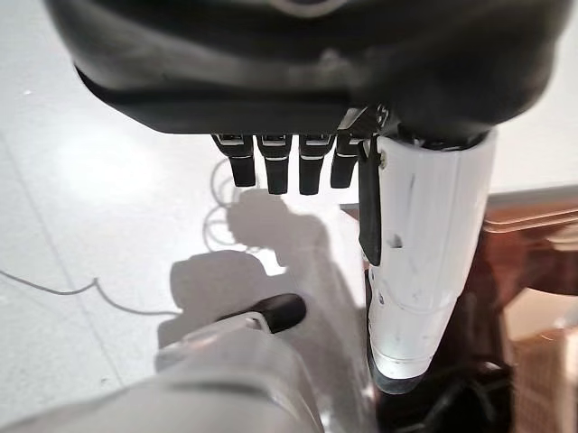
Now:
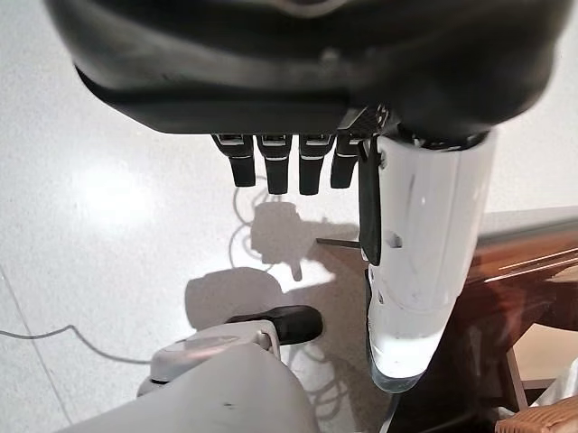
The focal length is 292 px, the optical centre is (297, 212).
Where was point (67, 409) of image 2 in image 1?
[105, 348]
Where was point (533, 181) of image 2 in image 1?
[532, 162]
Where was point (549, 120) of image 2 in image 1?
[552, 107]
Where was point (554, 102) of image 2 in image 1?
[558, 90]
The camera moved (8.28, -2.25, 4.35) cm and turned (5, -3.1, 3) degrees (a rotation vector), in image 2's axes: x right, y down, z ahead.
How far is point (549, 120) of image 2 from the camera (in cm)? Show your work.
Same point in image 1: (552, 107)
Lens distortion: small
With the camera's turn undone = (552, 107) rotated by (-5, 3.1, -3) degrees = (568, 117)
Shift in x = 568 - 549 = 19 px
Pixels from centre = 568 - 297 = 271 px
Depth = (focal length * move right - pixels from centre * move ahead) / shift = (292 * 8.28 - 271 * 4.35) / 19 = (2417.76 - 1178.85) / 19 = 1238.91 / 19 = 65.2 cm
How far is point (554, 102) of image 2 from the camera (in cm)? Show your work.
Same point in image 1: (558, 90)
Lens distortion: small
With the camera's turn undone = (558, 90) rotated by (-5, 3.1, -3) degrees = (572, 100)
Shift in x = 572 - 554 = 18 px
Pixels from centre = 572 - 297 = 275 px
Depth = (focal length * move right - pixels from centre * move ahead) / shift = (292 * 8.28 - 275 * 4.35) / 18 = (2417.76 - 1196.25) / 18 = 1221.51 / 18 = 67.9 cm
